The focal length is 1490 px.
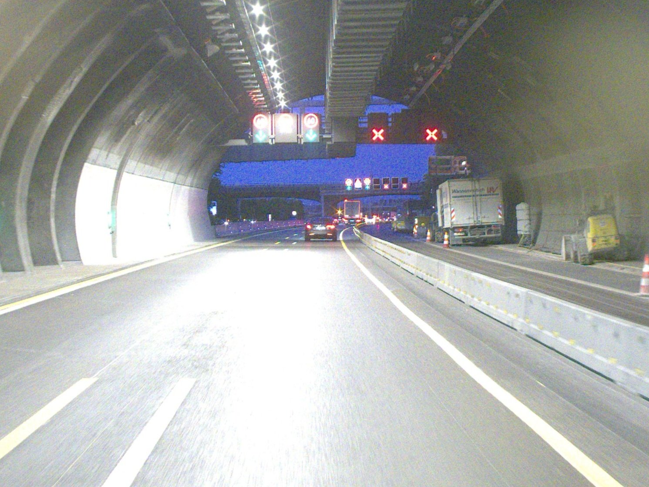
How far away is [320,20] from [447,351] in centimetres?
3395

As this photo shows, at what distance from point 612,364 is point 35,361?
5755mm

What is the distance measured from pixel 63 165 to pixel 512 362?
25.6 m

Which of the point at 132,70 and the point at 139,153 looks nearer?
the point at 132,70

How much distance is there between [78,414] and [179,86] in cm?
3765

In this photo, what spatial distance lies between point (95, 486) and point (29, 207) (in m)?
27.1

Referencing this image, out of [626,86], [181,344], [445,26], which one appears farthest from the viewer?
[445,26]

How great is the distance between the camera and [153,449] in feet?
31.5

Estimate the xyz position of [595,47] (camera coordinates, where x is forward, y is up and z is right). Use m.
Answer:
(41.43, 5.40, 7.52)

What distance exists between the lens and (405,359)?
15.9 meters

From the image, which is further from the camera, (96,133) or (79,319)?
(96,133)

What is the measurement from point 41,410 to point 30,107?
2095 cm

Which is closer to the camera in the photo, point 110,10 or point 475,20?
point 110,10

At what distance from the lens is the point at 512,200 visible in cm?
7082

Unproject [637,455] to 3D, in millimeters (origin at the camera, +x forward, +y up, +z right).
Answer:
(9516, -1341, 1993)

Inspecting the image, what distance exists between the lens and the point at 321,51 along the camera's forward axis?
59.6 m

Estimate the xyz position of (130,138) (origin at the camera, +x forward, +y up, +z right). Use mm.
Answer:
(47180, 3302, -6151)

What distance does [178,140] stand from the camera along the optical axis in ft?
194

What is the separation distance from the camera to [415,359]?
51.4 feet

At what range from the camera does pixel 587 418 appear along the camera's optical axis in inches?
444

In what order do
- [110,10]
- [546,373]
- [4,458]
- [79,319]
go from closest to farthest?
[4,458]
[546,373]
[79,319]
[110,10]

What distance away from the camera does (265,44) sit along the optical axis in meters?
51.0

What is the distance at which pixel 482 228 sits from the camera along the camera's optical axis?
70981mm
